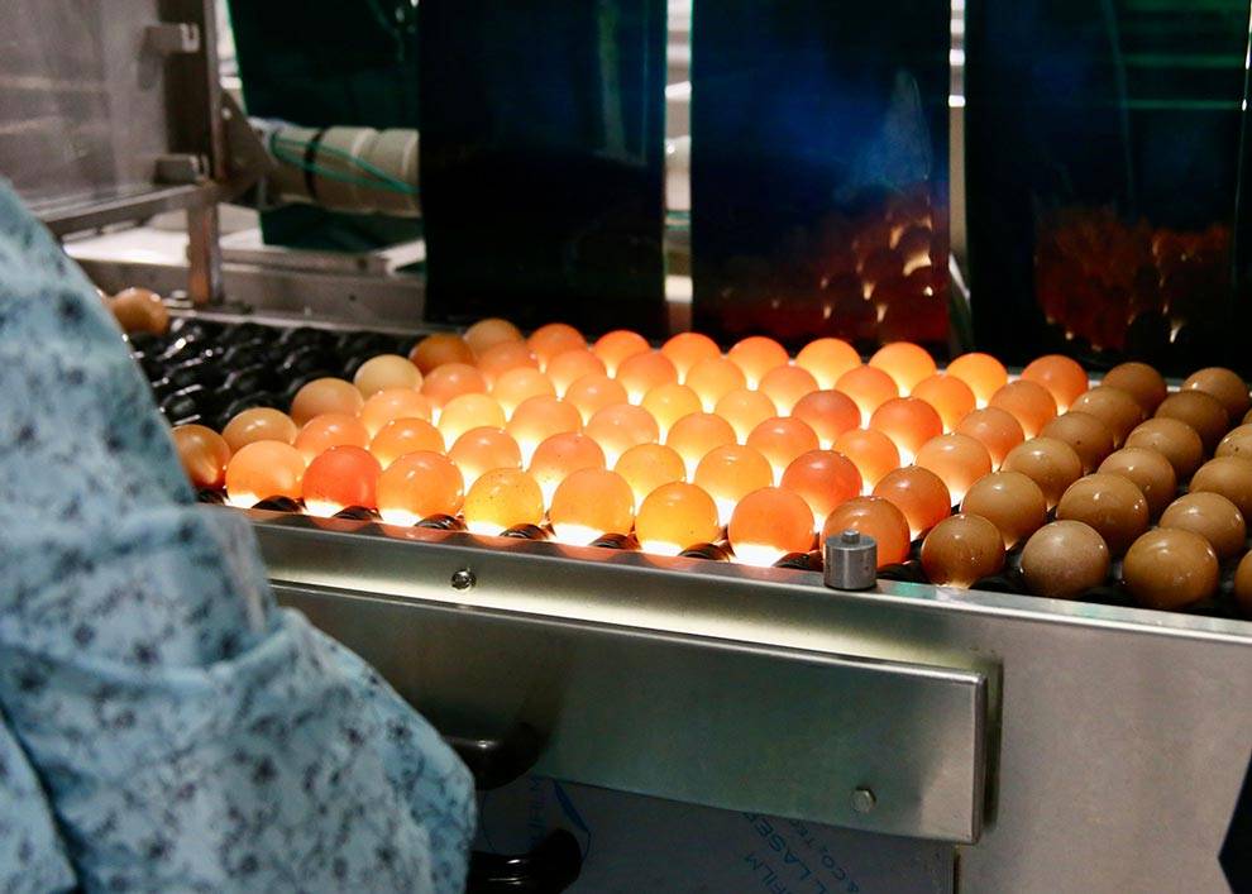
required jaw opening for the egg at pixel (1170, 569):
0.04 m
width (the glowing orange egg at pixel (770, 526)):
0.05 m
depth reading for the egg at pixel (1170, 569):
1.15 m
